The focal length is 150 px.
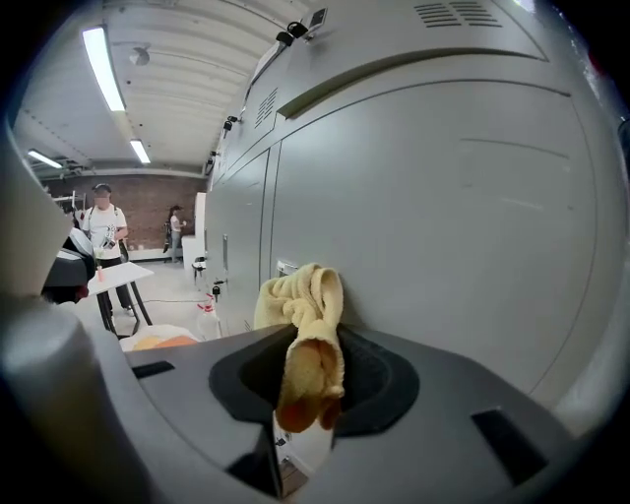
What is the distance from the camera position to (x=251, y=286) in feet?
0.783

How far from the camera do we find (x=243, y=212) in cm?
24.8

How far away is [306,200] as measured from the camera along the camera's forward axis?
132 millimetres

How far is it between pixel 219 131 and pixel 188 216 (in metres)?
2.979

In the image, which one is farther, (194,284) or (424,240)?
(194,284)

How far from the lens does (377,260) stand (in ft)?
0.293

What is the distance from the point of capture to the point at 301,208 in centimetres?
13.7

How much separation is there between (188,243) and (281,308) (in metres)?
4.493

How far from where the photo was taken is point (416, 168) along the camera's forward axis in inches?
2.67

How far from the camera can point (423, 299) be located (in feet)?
0.229

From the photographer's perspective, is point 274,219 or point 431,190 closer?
point 431,190

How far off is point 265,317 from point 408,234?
12.1 cm

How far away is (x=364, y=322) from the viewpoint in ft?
0.317

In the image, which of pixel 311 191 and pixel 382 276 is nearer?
pixel 382 276

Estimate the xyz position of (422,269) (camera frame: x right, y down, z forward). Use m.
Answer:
(0.058, 0.010, 0.070)

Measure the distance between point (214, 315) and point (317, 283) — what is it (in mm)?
1479

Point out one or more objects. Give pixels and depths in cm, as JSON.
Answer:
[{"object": "cloth", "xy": [307, 313], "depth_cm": 10.0}, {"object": "grey door", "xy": [444, 227], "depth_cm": 6.2}]

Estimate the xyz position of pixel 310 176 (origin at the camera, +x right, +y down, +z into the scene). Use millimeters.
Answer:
(-5, -67, 127)
